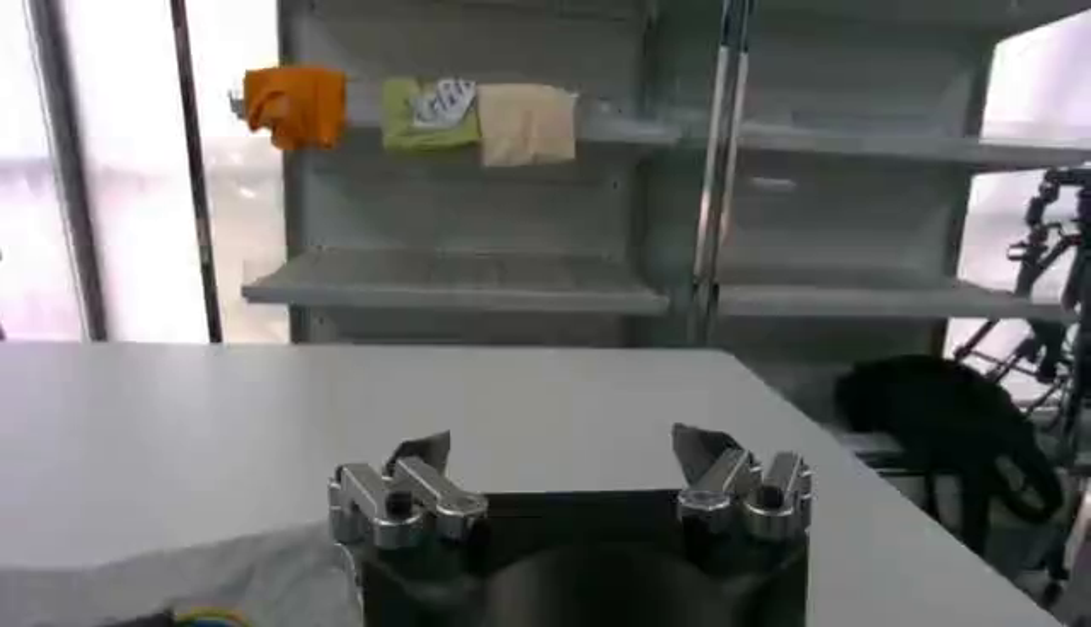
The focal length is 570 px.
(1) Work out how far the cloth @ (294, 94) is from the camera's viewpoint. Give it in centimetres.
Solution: 106.3
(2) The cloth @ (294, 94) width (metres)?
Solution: 0.185
